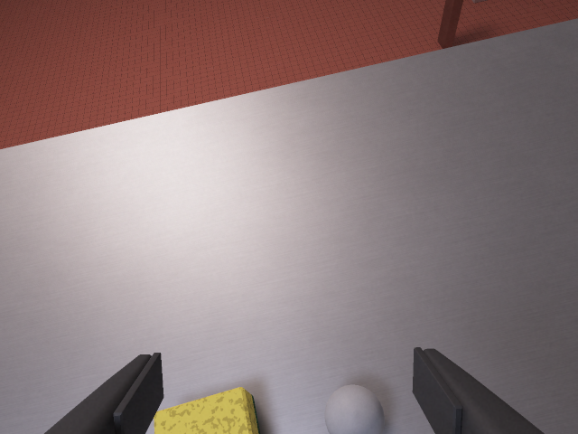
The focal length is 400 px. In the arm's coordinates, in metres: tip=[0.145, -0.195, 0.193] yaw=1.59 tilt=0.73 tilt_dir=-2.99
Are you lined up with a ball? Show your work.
Ball: pixel (354, 411)
Spot straight below the gripper: (320, 427)
Gap right in the image ≈ 0.024 m
Gap up in the image ≈ 0.005 m
Image right, in the arm's axes = (cos(yaw), sin(yaw)) = (cos(1.59), sin(1.59)) = (-0.019, 1.000)
Image up, in the arm's axes = (-sin(yaw), cos(yaw)) = (-1.000, -0.019)
Move = gap right × image right + gap up × image up = 0.024 × (-0.019, 1.000) + 0.005 × (-1.000, -0.019) = (-0.005, 0.024) m
New position = tip + move = (0.145, -0.195) + (-0.005, 0.024) = (0.140, -0.171) m
Length of the move = √((-0.005)² + 0.024²) = 0.025 m
Lined up (within 0.02 m)? 0.025 ≥ 0.02, so no
